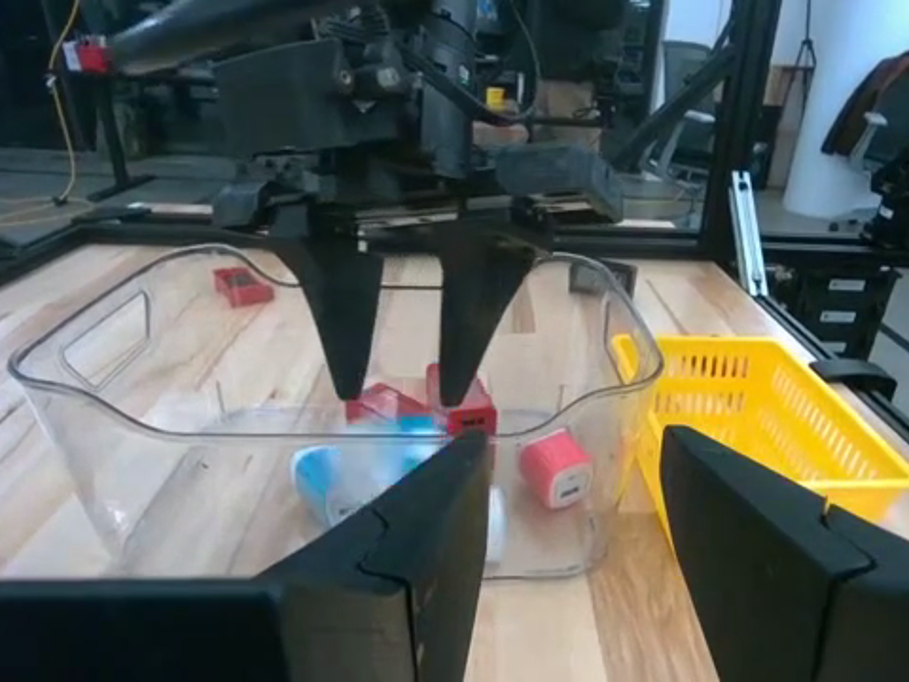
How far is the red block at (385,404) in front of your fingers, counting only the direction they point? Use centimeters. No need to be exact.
Roughly 20 cm ahead of the tips.
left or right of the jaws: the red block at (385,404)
Left, I think.
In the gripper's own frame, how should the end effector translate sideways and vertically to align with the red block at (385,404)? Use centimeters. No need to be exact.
It's 9 cm to the left and 9 cm down.
